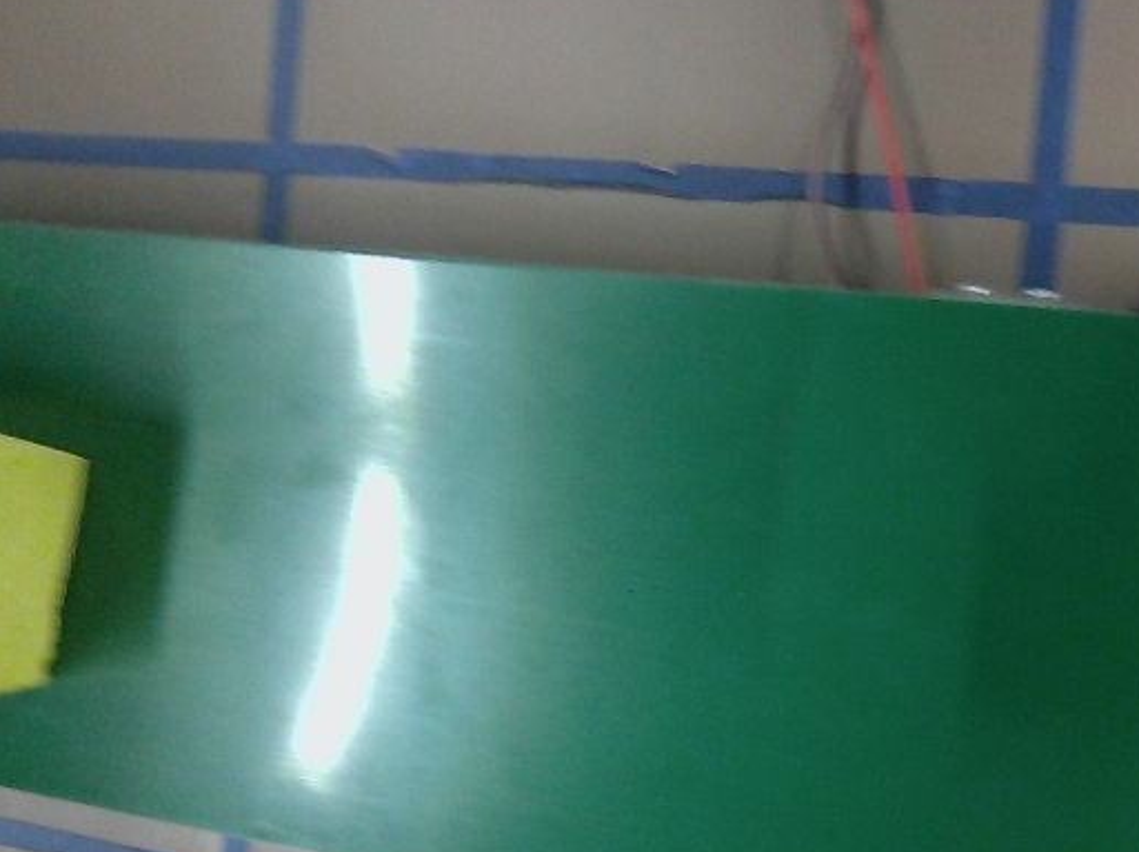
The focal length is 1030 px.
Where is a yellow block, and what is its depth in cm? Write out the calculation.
Pixel: (38, 478)
Opposite edges: (43, 449), (43, 682)
Span in pixels = 682 - 449 = 233 px
Actual span ≈ 6.3 cm
Depth = focal length · actual span / span in pixels = 1030 · 6.3 / 233 = 27.8 cm
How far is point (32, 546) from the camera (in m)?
0.26
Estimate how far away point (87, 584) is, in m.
0.27
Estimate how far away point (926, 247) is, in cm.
28.9
